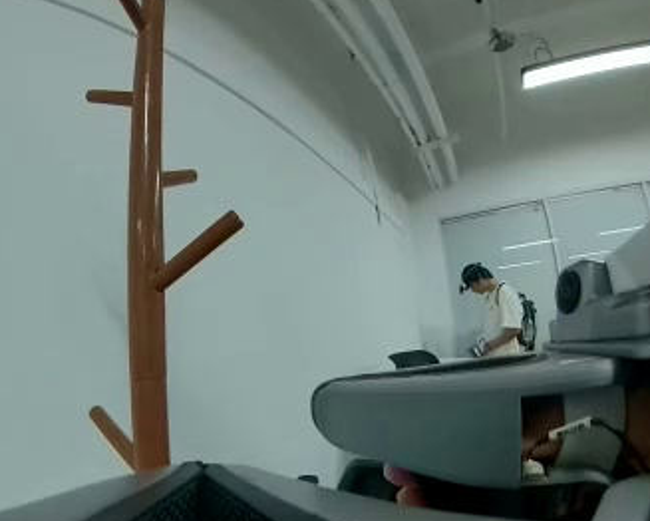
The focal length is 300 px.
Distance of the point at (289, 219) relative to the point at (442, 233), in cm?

259.5 centimetres

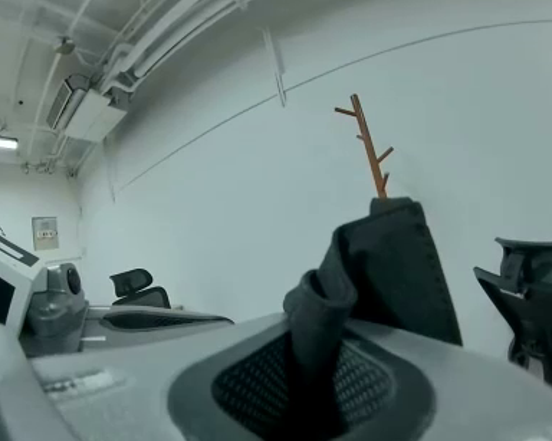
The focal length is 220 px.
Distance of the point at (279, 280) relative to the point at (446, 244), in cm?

97.0 centimetres

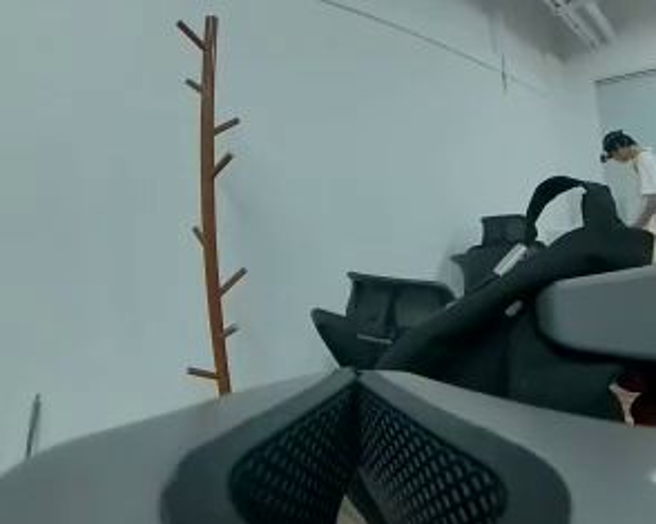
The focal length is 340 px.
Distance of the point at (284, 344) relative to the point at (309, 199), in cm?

55.5 centimetres

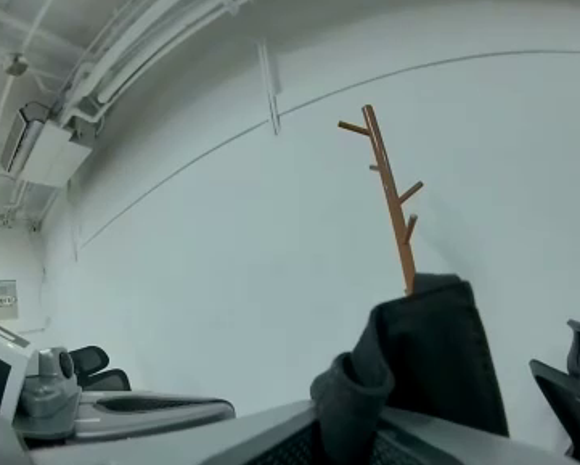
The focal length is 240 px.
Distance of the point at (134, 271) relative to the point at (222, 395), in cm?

103.2 centimetres

